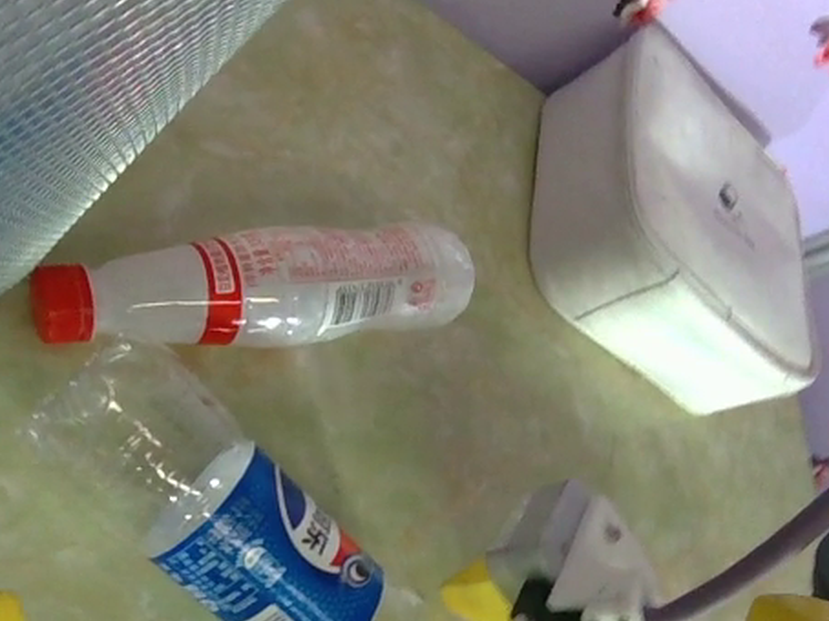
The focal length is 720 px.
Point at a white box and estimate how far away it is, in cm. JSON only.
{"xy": [663, 247], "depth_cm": 45.5}
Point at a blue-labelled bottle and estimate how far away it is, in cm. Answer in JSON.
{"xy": [234, 530], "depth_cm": 25.1}
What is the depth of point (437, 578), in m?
0.378
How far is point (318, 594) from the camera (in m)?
0.264
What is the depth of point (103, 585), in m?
0.272
